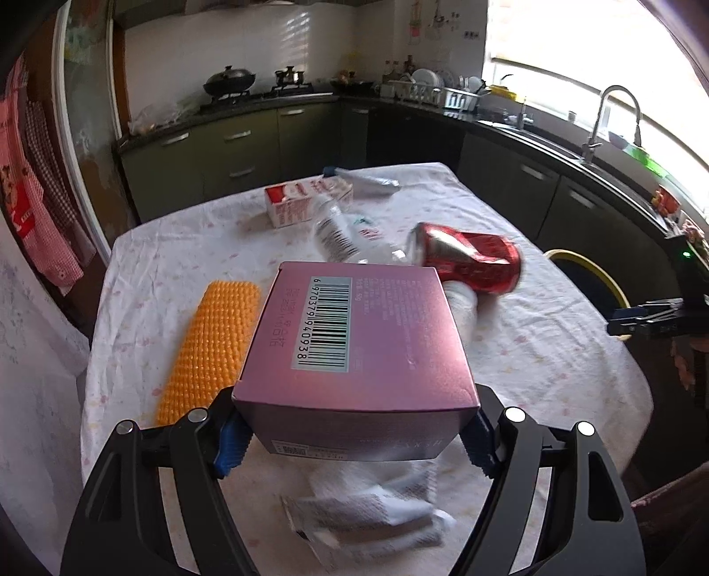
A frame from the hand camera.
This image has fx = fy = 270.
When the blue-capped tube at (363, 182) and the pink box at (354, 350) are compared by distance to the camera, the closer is the pink box.
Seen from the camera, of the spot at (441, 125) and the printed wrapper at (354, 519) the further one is the spot at (441, 125).
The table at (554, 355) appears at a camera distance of 20.9 centimetres.
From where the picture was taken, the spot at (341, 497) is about 11.4 centimetres away.
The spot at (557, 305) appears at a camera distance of 25.6 centimetres.
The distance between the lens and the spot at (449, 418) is 7.4 centimetres.
